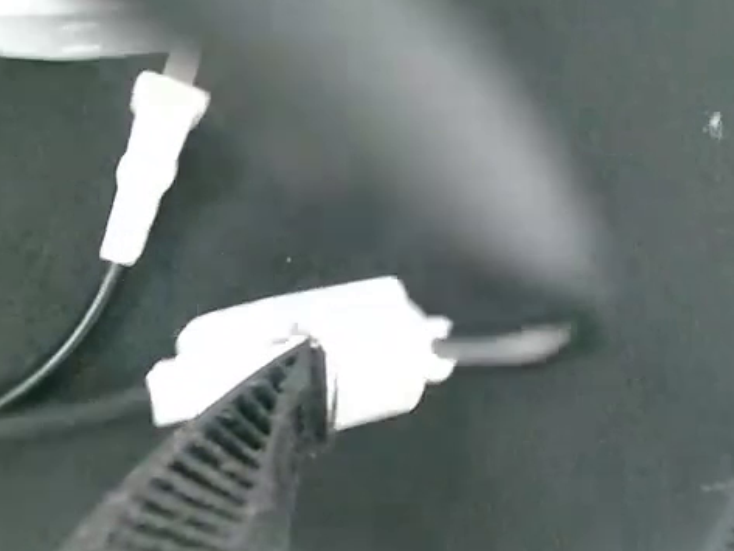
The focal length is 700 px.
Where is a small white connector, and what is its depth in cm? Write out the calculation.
Pixel: (151, 163)
Edges: (99, 253), (178, 79)
Size in pixels = √((178 − 99)² + (253 − 79)²) = 191 px
True size ≈ 4.4 cm
Depth = focal length × true size / size in pixels = 700 × 4.4 / 191 = 16.1 cm
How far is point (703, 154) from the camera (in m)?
0.22
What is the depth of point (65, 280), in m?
0.15
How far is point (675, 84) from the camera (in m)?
0.22
